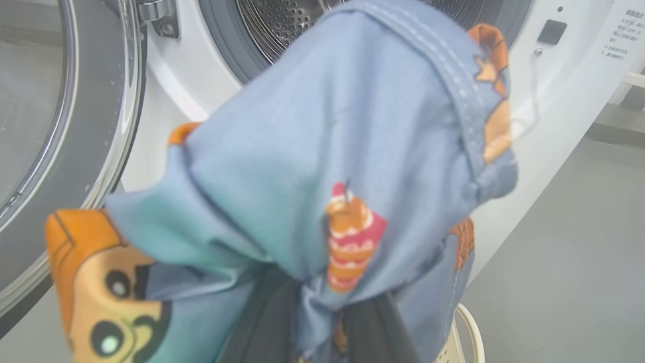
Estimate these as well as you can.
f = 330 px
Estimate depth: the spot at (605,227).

30.6 inches

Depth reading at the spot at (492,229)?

18.5 inches

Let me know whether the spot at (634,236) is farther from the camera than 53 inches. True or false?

False

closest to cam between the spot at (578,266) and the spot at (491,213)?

The spot at (491,213)

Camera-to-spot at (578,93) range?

12.8 inches

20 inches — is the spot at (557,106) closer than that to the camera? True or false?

True

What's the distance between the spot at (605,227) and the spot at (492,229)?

21.5 inches

